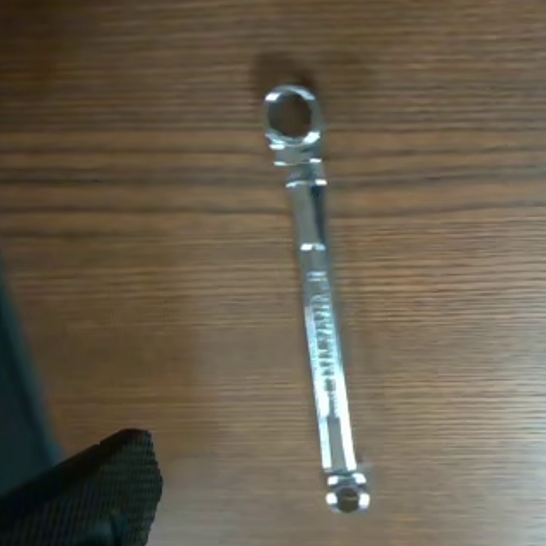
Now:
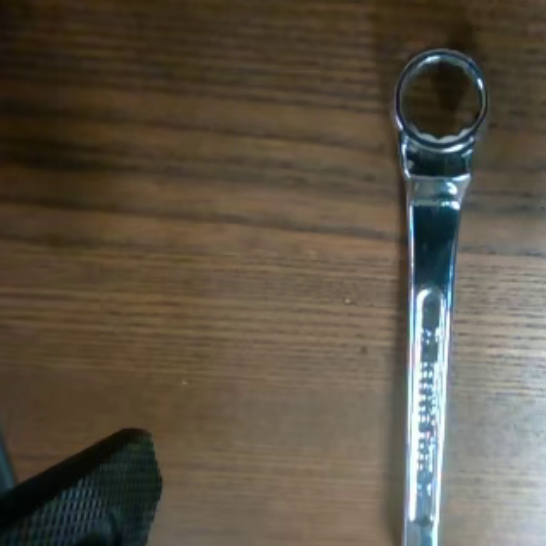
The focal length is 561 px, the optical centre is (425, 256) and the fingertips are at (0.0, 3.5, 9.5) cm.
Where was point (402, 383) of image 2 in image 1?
[303, 319]
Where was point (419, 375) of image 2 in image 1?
[313, 312]
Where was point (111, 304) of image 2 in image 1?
[108, 277]
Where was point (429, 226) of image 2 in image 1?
[299, 201]
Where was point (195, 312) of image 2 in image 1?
[164, 278]
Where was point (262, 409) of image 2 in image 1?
[216, 347]
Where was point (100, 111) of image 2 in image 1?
[95, 146]
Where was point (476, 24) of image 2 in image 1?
[314, 69]
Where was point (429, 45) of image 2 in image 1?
[288, 85]
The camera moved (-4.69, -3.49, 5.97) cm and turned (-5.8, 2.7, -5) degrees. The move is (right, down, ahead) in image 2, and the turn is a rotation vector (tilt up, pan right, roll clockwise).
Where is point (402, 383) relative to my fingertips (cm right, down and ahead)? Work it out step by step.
Match in image 1: (303, 319)
Lens distortion: small
Corrected for the turn = (303, 319) rotated by (5.8, -2.7, 5) degrees = (273, 250)
Shift in y = 250 − 383 = -133 px
Pixels from centre = 250 − 256 = -6 px
Depth = (focal length × move down − pixels from centre × move ahead) ÷ shift = (561 × (-3.49) − (-6) × 5.97) ÷ (-133) = (-1957.89 − (-35.82)) ÷ (-133) = -1922.07 ÷ (-133) = 14.5 cm
Right of the camera = (x − centre x) × depth ÷ focal length = (402 − 425) × 14.5 ÷ 561 = -0.6 cm
Down from the camera = (y − centre y) × depth ÷ focal length = (383 − 256) × 14.5 ÷ 561 = 3.3 cm
Offset = (right, down, depth) − fingertips = (-0.6, 3.3, 14.5) − (0.0, 3.5, 9.5) = (-0.6, -0.2, 5.0) cm
If I closed now, would that point be between the fingertips? no
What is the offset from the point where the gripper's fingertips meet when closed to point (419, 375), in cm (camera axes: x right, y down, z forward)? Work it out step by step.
Match in image 1: (313, 312)
Lens distortion: small
Corrected for the turn = (313, 312) rotated by (5.8, -2.7, 5) degrees = (284, 244)
Shift in x = 284 − 419 = -135 px
Pixels from centre = 284 − 425 = -141 px
Depth = (focal length × move right − pixels from centre × move ahead) ÷ shift = (561 × (-4.69) − (-141) × 5.97) ÷ (-135) = (-2631.09 − (-841.77)) ÷ (-135) = -1789.32 ÷ (-135) = 13.3 cm
Right of the camera = (x − centre x) × depth ÷ focal length = (419 − 425) × 13.3 ÷ 561 = -0.1 cm
Down from the camera = (y − centre y) × depth ÷ focal length = (375 − 256) × 13.3 ÷ 561 = 2.8 cm
Offset = (right, down, depth) − fingertips = (-0.1, 2.8, 13.3) − (0.0, 3.5, 9.5) = (-0.1, -0.7, 3.8) cm
If I closed now, would that point be between the fingertips? no
